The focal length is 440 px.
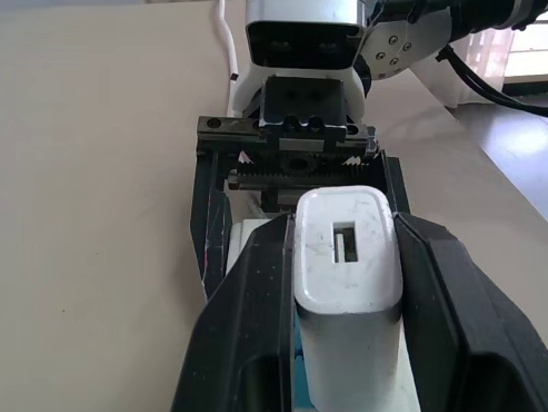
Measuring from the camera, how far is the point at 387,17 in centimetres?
22.7

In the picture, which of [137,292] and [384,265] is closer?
[384,265]

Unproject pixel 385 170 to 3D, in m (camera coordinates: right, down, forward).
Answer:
(0.047, -0.015, 0.184)

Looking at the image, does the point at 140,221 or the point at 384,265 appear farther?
the point at 140,221

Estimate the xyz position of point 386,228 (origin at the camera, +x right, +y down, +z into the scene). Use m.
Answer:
(0.025, 0.005, 0.095)

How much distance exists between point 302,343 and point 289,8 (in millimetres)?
103

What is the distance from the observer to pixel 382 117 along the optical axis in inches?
12.44

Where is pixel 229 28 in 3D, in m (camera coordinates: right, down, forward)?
(-0.049, -0.199, 0.490)

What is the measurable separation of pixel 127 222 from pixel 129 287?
47 mm

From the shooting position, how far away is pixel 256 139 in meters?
0.181

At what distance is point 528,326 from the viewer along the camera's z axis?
64 mm

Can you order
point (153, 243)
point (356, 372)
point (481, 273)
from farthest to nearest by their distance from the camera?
point (153, 243), point (356, 372), point (481, 273)

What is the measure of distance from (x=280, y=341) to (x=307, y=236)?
1.42 inches

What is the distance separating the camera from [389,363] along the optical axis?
3.86 inches

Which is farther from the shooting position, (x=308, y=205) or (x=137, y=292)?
(x=137, y=292)

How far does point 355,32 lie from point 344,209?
0.074 m

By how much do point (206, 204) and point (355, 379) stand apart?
0.097 m

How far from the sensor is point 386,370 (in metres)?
0.099

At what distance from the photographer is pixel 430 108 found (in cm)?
32.3

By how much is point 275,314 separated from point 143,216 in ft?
0.611

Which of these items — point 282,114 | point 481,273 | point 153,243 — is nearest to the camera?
point 481,273

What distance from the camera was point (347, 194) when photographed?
4.14 inches

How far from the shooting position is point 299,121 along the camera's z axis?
172 mm
